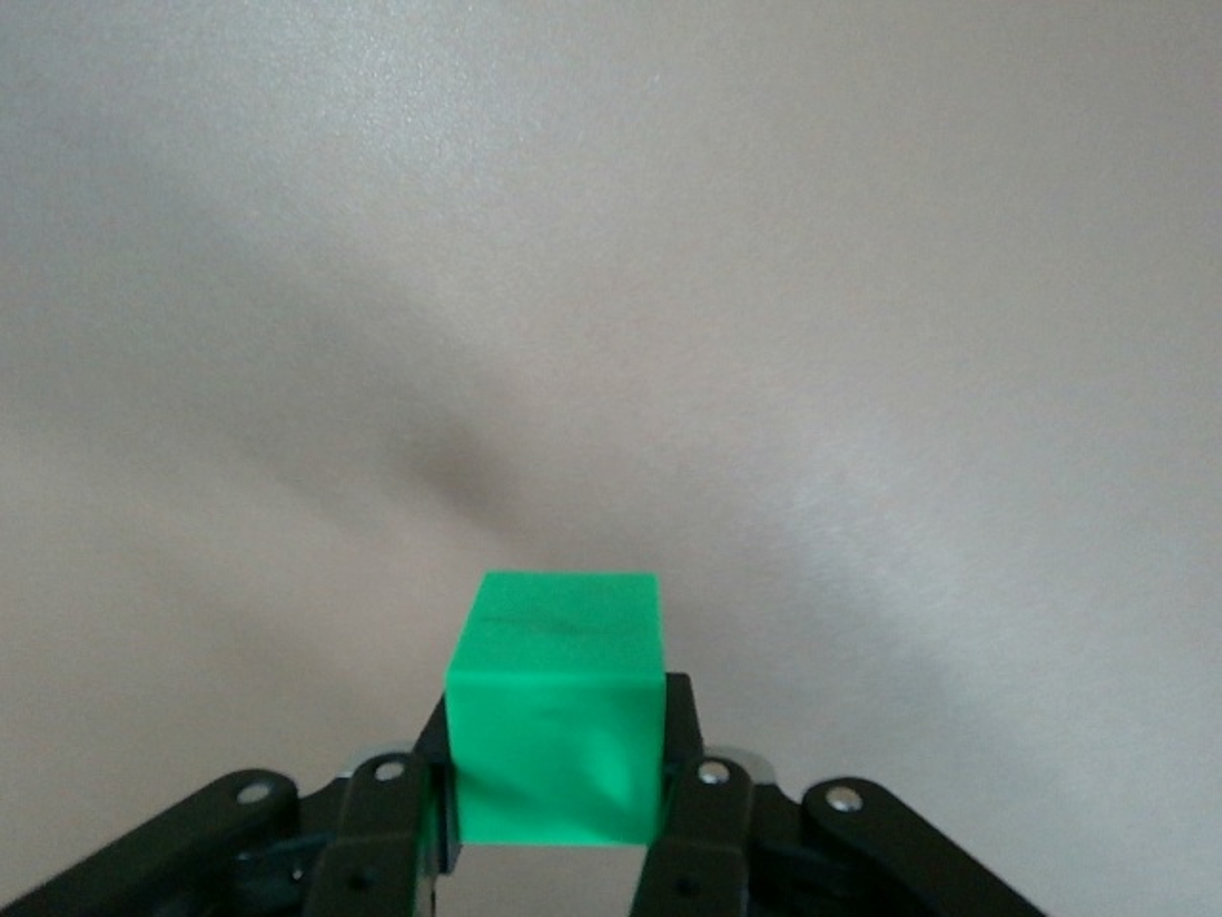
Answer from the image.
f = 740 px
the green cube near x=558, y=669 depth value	113 mm
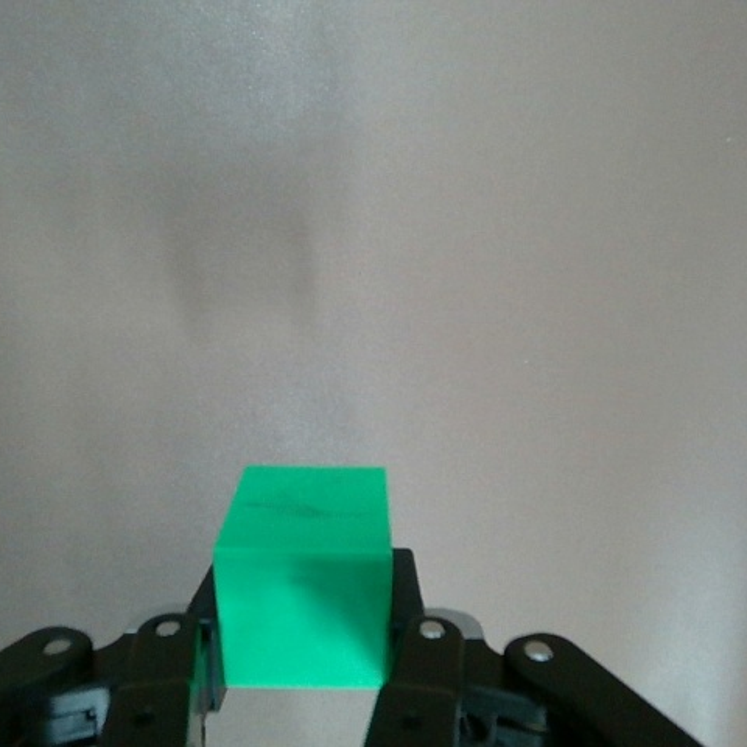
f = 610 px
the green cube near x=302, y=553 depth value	115 mm
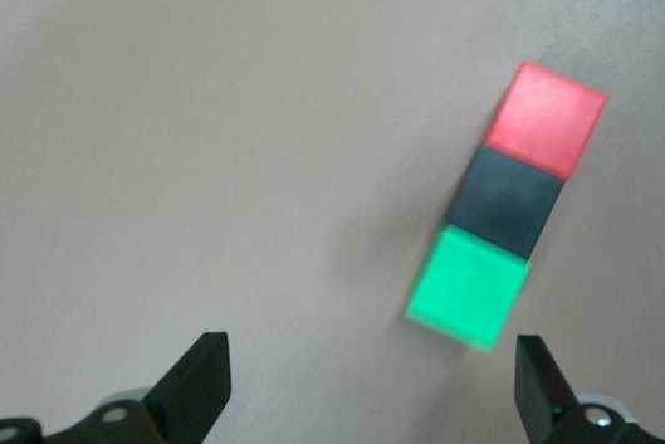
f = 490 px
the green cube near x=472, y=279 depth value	192 mm
